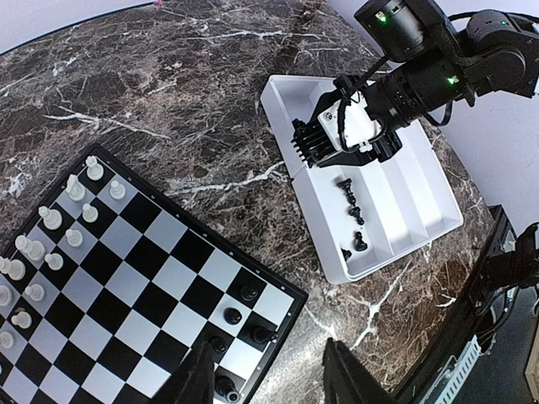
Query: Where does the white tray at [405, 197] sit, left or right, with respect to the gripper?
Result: Right, that's it.
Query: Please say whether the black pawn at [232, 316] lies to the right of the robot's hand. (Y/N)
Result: N.
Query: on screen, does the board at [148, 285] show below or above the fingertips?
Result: The board at [148, 285] appears above the fingertips in the picture.
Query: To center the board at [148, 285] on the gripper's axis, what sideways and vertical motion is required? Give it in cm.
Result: The sideways and vertical offset from the gripper's axis to the board at [148, 285] is 10.8cm left and 8.2cm down.
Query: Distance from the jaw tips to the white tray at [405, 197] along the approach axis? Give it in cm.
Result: Approximately 29.5cm.
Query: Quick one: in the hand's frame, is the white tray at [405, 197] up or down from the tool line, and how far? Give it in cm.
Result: The gripper should go 6.2cm down.
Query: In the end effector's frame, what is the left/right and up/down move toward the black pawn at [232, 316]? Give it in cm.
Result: It's 3.1cm left and 11.4cm down in the gripper's frame.
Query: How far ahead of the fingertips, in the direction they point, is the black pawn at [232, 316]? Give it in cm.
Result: Approx. 12.9cm.
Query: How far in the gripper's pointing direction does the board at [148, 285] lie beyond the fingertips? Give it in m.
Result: The board at [148, 285] is 0.130m ahead.
